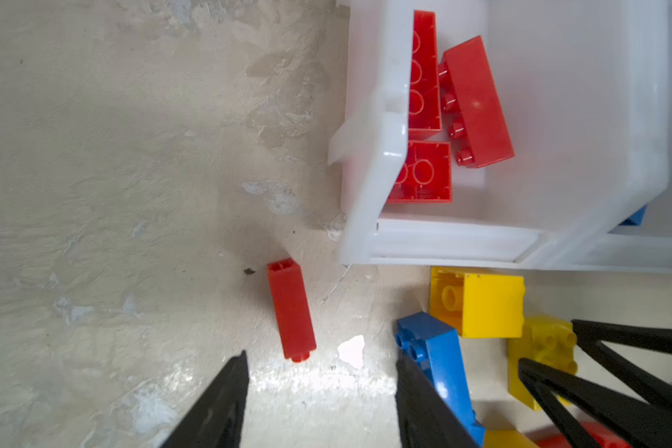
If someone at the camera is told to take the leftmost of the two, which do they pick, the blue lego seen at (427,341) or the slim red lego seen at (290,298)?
The slim red lego.

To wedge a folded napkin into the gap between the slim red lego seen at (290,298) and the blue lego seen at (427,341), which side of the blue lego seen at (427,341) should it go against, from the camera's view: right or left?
Left.

